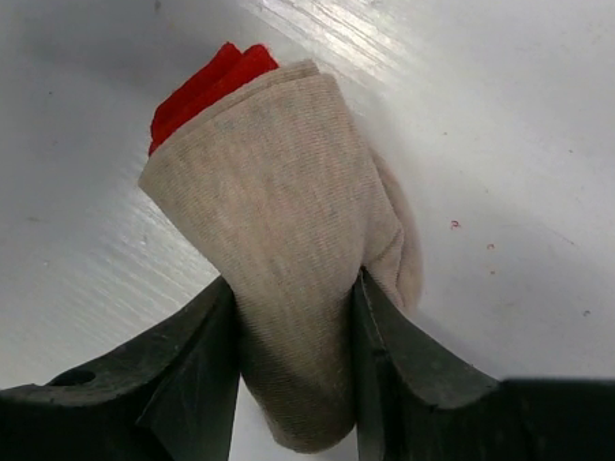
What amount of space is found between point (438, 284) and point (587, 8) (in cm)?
8.5

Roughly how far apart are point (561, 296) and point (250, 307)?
0.09m

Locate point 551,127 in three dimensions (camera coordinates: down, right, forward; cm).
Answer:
(-2.8, 6.7, 14.5)

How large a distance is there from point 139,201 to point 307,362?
3.07 inches

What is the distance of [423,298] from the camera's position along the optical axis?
15.6cm

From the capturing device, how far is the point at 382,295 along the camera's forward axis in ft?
0.40

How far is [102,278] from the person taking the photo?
17.0cm

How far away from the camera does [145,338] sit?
0.10m

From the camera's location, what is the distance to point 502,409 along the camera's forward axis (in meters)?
0.04

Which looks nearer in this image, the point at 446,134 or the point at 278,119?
the point at 278,119

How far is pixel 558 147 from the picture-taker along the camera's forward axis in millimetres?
145

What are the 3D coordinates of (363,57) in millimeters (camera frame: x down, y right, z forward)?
(-49, 16, 149)

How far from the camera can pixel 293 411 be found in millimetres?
123

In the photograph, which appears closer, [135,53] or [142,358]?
[142,358]

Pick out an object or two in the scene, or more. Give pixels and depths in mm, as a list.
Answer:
- small beige roll (278, 220): 116 mm

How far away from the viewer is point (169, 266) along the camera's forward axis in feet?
0.55

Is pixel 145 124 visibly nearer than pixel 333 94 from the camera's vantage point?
No

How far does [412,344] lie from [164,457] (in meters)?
0.04
